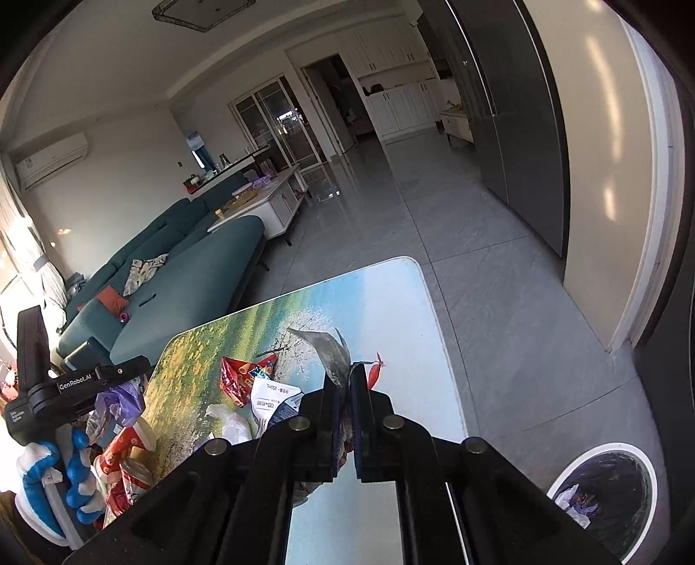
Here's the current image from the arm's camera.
Query: Can you tell me whether the red snack bag near (243, 374) or the small white carton near (274, 398) is closer to the camera?
Result: The small white carton.
Query: Has the point at (225, 290) got more than 0.5 m of space between it and the camera? (yes/no)
Result: Yes.
Query: Estimate how far from the lens the point at (186, 103) is.
Result: Approximately 3.14 m.
Query: So how far away from us is the point at (179, 272) in this picture?
Result: Approximately 1.25 m.
Query: is the point at (437, 214) behind the point at (309, 120) depth-wise
(yes/no)
Result: No.
Query: Tell me the distance between the small white carton near (274, 398) and the point at (225, 290).
Result: Approximately 0.94 m.
